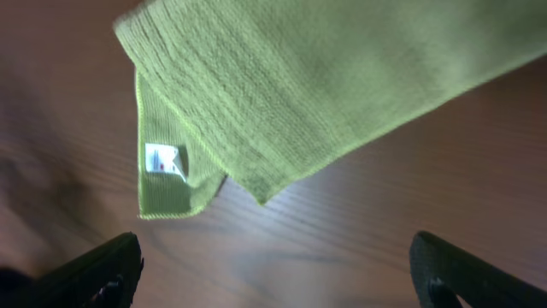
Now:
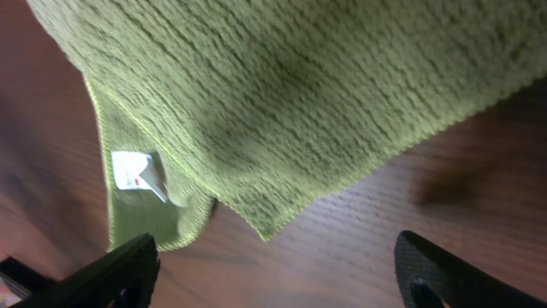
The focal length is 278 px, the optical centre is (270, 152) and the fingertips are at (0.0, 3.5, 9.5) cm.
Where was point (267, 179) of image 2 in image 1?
[265, 167]
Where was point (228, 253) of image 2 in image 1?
[221, 224]
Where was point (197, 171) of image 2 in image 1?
[224, 159]
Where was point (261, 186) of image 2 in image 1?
[260, 172]
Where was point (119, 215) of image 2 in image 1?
[145, 190]
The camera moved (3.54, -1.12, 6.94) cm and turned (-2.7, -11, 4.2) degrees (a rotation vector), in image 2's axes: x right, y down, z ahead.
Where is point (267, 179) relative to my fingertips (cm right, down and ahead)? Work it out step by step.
Same point in image 1: (265, 167)
Lens distortion: small
Without the rotation = (265, 167) rotated by (2.7, 11, -4.2) degrees = (319, 152)
Disparity in x = 319 - 267 = 52 px
Pixels from centre = 319 - 270 = 49 px
Depth = (focal length × move right - pixels from centre × move ahead) / disparity = (278 × 3.54 - 49 × 6.94) / 52 = (984.12 - 340.06) / 52 = 644.06 / 52 = 12.4 cm
Right of the camera = (x - centre x) × depth / focal length = (267 - 270) × 12.4 / 278 = -0.1 cm
Down from the camera = (y - centre y) × depth / focal length = (179 - 152) × 12.4 / 278 = 1.2 cm
Offset = (right, down, depth) - fingertips = (-0.1, 1.2, 12.4) - (0.0, 3.5, 9.5) = (-0.1, -2.3, 2.9) cm
If I closed now, would that point be between the fingertips? no
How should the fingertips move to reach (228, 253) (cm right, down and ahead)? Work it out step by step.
Same point in image 1: (221, 224)
Lens distortion: small
Without the rotation = (221, 224) rotated by (2.7, 11, -4.2) degrees = (280, 211)
Disparity in x = 280 - 228 = 52 px
Pixels from centre = 280 - 270 = 10 px
Depth = (focal length × move right - pixels from centre × move ahead) / disparity = (278 × 3.54 - 10 × 6.94) / 52 = (984.12 - 69.4) / 52 = 914.72 / 52 = 17.6 cm
Right of the camera = (x - centre x) × depth / focal length = (228 - 270) × 17.6 / 278 = -2.7 cm
Down from the camera = (y - centre y) × depth / focal length = (253 - 152) × 17.6 / 278 = 6.4 cm
Offset = (right, down, depth) - fingertips = (-2.7, 6.4, 17.6) - (0.0, 3.5, 9.5) = (-2.7, 2.9, 8.1) cm
If I closed now, would that point be between the fingertips? no
